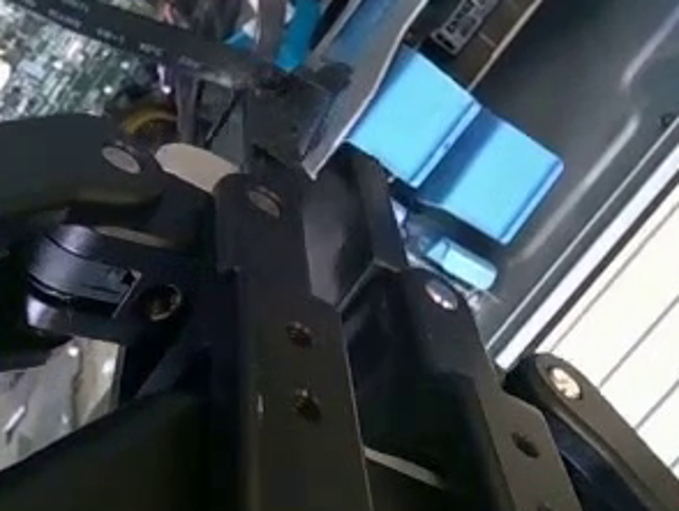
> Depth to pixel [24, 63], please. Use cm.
31.4 cm.
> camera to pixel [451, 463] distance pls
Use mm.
95 mm.
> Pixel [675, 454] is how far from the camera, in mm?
516 mm.
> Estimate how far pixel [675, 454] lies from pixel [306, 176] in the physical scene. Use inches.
17.0 in.
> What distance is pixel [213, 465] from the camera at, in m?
0.078 m.
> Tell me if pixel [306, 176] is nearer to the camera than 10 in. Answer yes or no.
Yes.
